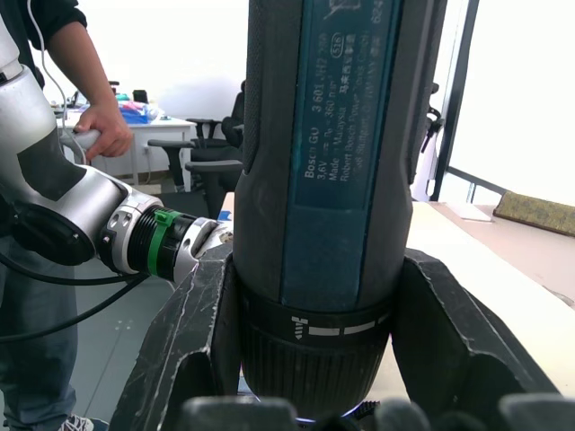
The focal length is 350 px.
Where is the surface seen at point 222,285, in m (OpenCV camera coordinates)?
(-0.014, 0.014, 0.070)

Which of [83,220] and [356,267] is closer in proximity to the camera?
[356,267]

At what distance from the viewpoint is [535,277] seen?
1.416 feet

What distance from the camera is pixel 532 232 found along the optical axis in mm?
588

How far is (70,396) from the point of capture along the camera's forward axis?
843 millimetres

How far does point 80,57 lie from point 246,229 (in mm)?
763

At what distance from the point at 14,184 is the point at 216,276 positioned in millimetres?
255

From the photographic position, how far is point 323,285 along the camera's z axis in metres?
0.07

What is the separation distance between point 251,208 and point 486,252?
20.14 inches

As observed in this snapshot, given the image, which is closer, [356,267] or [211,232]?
[356,267]

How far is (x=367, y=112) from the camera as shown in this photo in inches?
2.36

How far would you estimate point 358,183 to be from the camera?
2.47 inches

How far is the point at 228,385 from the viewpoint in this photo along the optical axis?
63mm

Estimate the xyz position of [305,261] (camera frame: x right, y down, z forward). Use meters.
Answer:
(0.003, 0.009, 0.067)

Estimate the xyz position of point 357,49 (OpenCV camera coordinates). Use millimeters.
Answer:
(10, -26, 57)

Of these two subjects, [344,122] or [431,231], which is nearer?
[344,122]

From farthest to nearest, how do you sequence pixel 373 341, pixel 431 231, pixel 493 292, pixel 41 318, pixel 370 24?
pixel 41 318 > pixel 431 231 > pixel 493 292 > pixel 373 341 > pixel 370 24

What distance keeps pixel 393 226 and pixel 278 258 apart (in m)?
0.02

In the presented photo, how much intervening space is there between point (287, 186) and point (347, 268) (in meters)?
0.02

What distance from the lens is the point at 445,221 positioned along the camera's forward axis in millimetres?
618

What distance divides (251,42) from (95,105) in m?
0.72

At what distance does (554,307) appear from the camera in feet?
1.21

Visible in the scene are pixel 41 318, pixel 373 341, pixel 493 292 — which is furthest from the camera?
pixel 41 318
